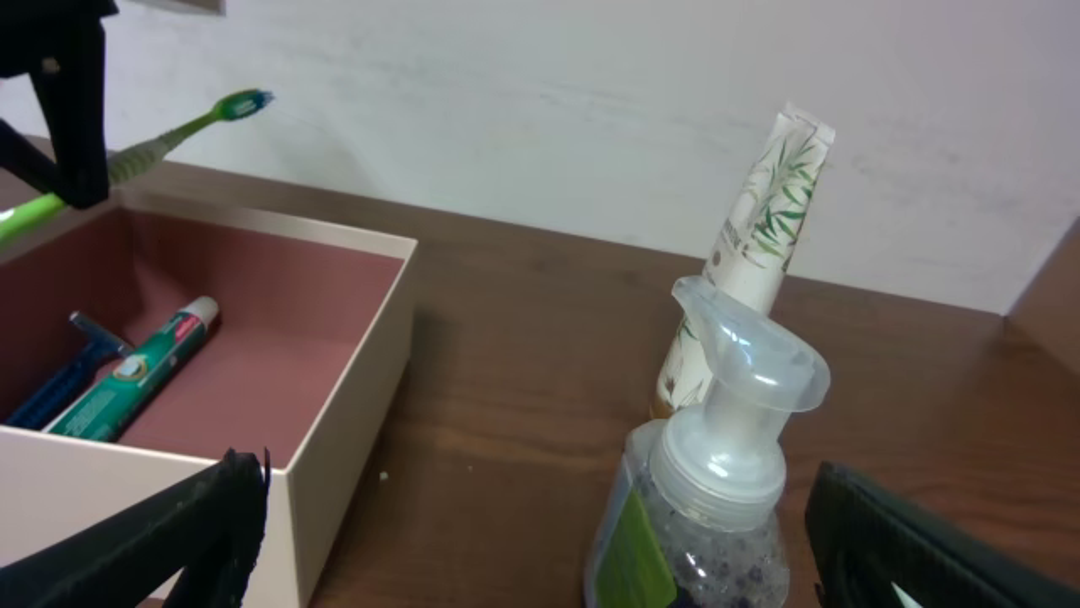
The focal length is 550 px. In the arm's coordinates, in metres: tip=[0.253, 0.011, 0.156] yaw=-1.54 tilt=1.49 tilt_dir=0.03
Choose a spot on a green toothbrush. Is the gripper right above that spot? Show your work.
Green toothbrush: pixel (137, 159)
Where the gripper would land: below the image
Gap right in the image: about -0.203 m
Gap up in the image: about 0.207 m
Image right, in the arm's axes = (cos(yaw), sin(yaw)) = (cos(-1.54), sin(-1.54)) = (0.031, -1.000)
Image up, in the arm's axes = (-sin(yaw), cos(yaw)) = (1.000, 0.031)
Move = gap right * image right + gap up * image up = -0.203 * (0.031, -1.000) + 0.207 * (1.000, 0.031) = (0.201, 0.209) m
New position = tip + move = (0.253, 0.011) + (0.201, 0.209) = (0.454, 0.220) m
Length of the move = sqrt(0.201^2 + 0.209^2) = 0.290 m
Lined up (within 0.02 m)? 0.290 >= 0.02, so no
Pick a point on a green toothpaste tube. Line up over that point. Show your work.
Green toothpaste tube: pixel (103, 411)
Where the gripper would land: below the image
Gap right in the image: about -0.209 m
Gap up in the image: about 0.150 m
Image right, in the arm's axes = (cos(yaw), sin(yaw)) = (cos(-1.54), sin(-1.54)) = (0.031, -1.000)
Image up, in the arm's axes = (-sin(yaw), cos(yaw)) = (1.000, 0.031)
Move = gap right * image right + gap up * image up = -0.209 * (0.031, -1.000) + 0.150 * (1.000, 0.031) = (0.144, 0.214) m
New position = tip + move = (0.253, 0.011) + (0.144, 0.214) = (0.397, 0.225) m
Length of the move = sqrt(0.144^2 + 0.214^2) = 0.258 m
Lined up before moving (within 0.02 m)? 0.258 >= 0.02, so no
